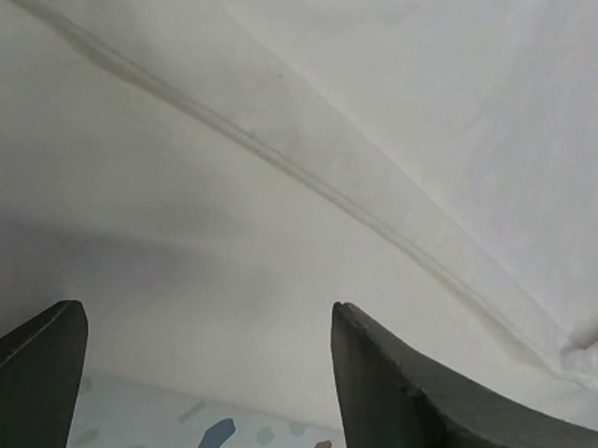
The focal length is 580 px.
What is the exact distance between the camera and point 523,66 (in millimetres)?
245

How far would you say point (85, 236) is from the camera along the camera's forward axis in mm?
152

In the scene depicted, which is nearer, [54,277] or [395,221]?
[54,277]

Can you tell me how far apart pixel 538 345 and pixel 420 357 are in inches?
10.13

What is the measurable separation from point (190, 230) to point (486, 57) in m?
0.14

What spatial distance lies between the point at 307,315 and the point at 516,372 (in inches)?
6.84

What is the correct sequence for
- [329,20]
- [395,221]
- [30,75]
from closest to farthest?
[30,75]
[329,20]
[395,221]

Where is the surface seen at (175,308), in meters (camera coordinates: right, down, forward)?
(-0.038, 0.026, 0.178)

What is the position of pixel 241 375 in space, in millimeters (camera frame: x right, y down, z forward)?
(-21, 54, 206)

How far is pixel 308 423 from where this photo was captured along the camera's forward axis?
23.9 cm

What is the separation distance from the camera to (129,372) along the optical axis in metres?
0.18

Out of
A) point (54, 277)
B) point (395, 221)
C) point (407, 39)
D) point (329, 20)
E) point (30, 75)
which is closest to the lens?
point (30, 75)

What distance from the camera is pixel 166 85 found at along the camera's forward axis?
0.15m

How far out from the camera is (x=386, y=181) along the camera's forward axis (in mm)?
216

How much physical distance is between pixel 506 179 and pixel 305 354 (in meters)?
0.12

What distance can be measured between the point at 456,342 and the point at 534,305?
58 millimetres

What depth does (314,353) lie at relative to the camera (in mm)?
226

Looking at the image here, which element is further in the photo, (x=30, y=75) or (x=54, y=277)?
(x=54, y=277)

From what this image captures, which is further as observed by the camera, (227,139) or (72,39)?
(227,139)

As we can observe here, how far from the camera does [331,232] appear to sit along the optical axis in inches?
8.21

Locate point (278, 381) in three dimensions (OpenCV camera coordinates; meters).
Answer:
(-0.008, 0.059, 0.219)

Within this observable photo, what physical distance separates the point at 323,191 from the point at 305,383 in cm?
7.9

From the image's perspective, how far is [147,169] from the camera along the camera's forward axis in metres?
0.16
